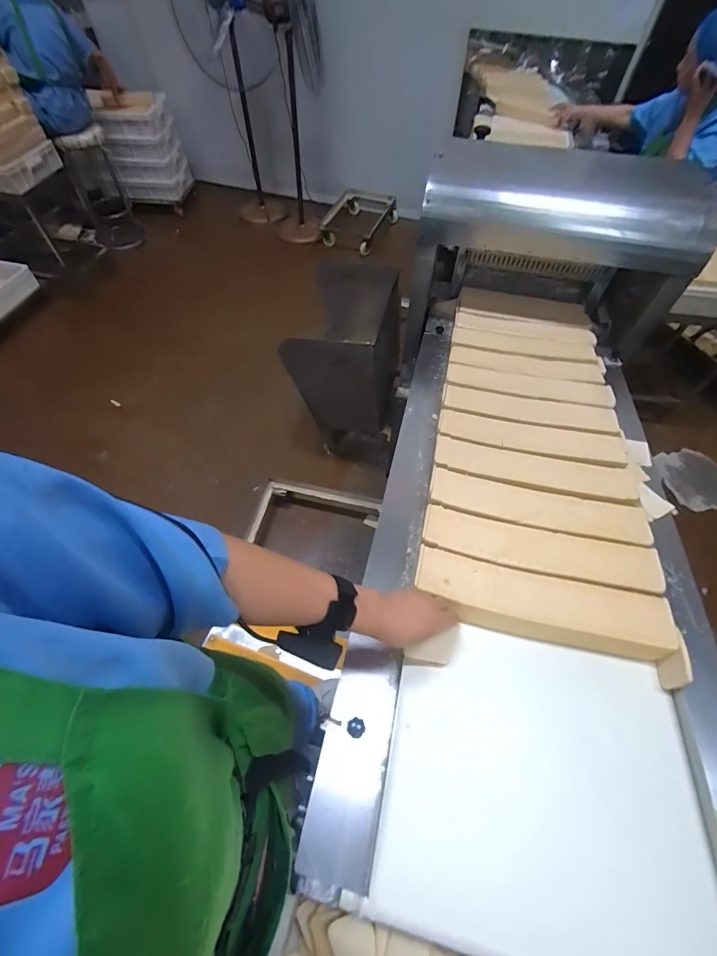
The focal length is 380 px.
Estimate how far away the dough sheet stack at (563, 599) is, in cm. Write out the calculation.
Edges: (415, 578), (679, 636)
Real size ~ 39.5 cm
Size in pixels = sqrt((679 - 415)**2 + (636 - 578)**2) = 270 px
Distance = focal length * real size / size in pixels = 380 * 39.5 / 270 = 55.6 cm
